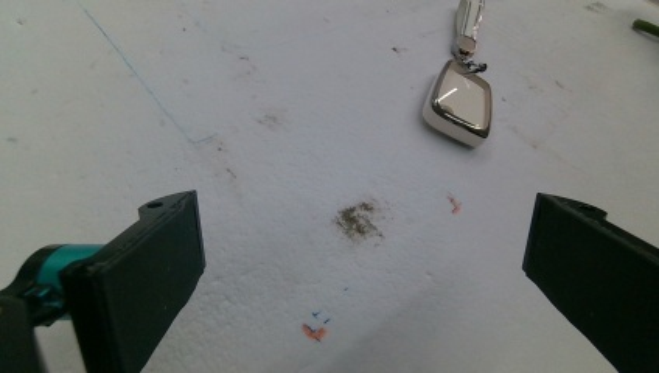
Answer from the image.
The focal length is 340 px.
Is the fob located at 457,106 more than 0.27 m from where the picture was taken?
no
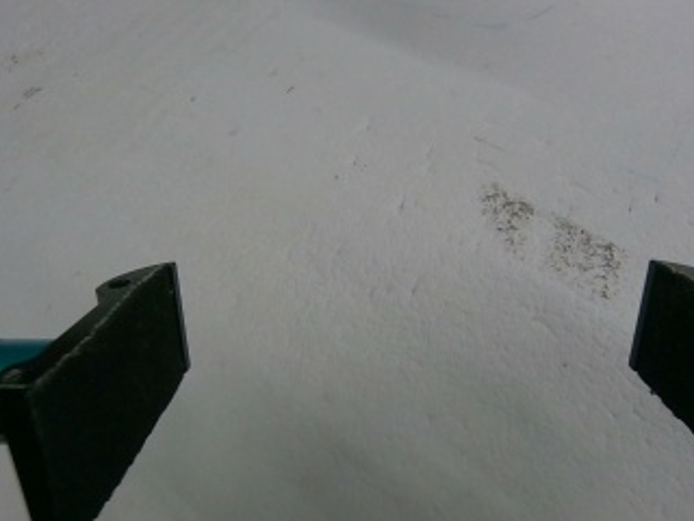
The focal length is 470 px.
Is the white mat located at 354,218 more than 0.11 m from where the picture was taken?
yes
